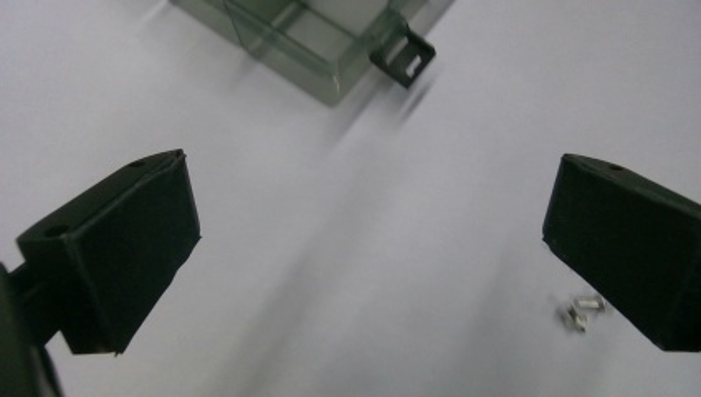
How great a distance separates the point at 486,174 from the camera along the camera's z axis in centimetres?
18.7

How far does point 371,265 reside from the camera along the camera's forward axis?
17.1 cm

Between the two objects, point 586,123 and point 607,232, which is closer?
point 607,232

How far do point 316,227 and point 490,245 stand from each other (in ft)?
0.281

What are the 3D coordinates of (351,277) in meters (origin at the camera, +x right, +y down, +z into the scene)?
(0.000, 0.037, 0.169)

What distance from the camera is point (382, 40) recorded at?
17.2 centimetres

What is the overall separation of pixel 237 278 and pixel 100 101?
124 mm

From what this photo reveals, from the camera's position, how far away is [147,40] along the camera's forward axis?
204 mm

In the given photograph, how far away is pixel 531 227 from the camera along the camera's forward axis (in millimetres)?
180

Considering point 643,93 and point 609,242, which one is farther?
point 643,93

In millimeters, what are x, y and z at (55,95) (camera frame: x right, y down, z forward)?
(-159, -56, 192)

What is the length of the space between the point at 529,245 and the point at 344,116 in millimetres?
115

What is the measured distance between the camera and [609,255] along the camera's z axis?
0.074 m

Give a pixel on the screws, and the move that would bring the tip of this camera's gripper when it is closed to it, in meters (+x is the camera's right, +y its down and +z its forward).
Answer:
[581,311], offset (0.104, 0.058, 0.061)

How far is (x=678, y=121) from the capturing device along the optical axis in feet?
0.660

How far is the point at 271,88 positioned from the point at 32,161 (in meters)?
0.126

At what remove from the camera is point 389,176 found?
185mm
